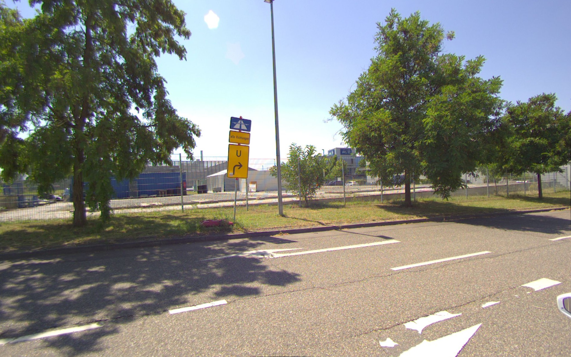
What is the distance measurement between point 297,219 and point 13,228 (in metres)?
7.21

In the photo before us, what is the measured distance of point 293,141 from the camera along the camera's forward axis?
1477cm

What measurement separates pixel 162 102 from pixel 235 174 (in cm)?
252

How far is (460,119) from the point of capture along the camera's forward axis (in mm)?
10873

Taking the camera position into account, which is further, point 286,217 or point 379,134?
point 379,134

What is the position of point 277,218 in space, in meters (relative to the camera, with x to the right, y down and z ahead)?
(-0.33, 1.16, 9.38)

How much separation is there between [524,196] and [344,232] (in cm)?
1820

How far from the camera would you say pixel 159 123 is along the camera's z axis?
7397mm

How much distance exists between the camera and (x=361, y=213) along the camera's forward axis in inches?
423

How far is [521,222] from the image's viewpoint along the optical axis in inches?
404

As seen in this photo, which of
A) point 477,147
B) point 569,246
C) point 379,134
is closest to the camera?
point 569,246

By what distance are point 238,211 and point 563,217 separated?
13.0m

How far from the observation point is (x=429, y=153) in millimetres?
11457

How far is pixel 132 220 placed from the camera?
27.7 feet

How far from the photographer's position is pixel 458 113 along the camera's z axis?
1082 cm

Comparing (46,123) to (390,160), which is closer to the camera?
(46,123)

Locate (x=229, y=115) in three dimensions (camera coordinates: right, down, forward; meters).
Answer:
(-1.58, -1.71, 8.00)

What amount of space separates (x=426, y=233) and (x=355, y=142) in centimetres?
581

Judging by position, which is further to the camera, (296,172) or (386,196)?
(386,196)

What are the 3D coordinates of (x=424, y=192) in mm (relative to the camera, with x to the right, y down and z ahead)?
(8928, 715, 19117)

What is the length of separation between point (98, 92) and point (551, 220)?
15.8m

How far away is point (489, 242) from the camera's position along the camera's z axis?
278 inches

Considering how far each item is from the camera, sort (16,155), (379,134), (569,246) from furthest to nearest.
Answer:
(379,134) > (16,155) > (569,246)
